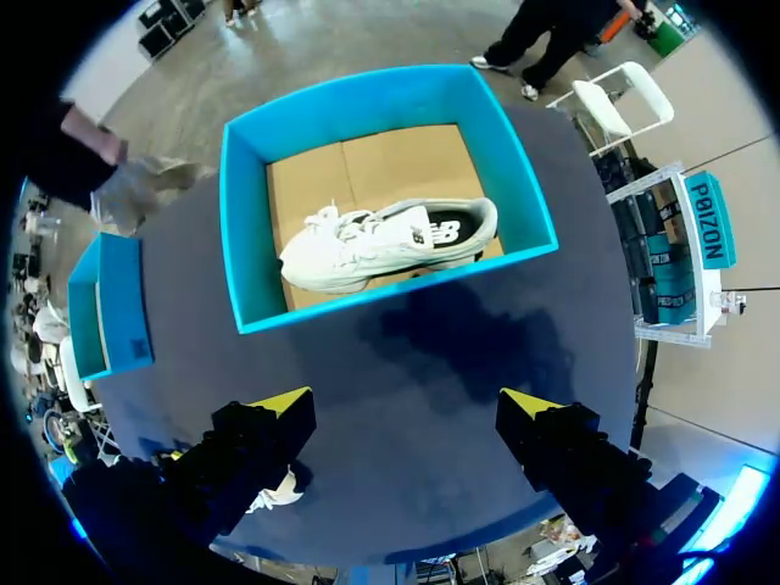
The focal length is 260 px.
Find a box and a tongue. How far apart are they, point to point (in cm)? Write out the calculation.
Box: at (339, 110), depth ≈ 29.8 cm
Tongue: at (407, 228), depth ≈ 28.2 cm
Difference in the image plane ≈ 22.8 cm
Depth difference = 29.8 - 28.2 = 1.6 cm
Total distance = √(difference in the image plane² + depth difference²) = √(22.8² + 1.6²) = 22.9 cm
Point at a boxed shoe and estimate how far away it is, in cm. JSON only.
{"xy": [318, 159], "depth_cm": 37.2}
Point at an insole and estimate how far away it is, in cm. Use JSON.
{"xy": [453, 228], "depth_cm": 33.8}
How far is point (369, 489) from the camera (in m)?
0.379
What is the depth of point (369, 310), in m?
0.382
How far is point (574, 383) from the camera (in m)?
0.401
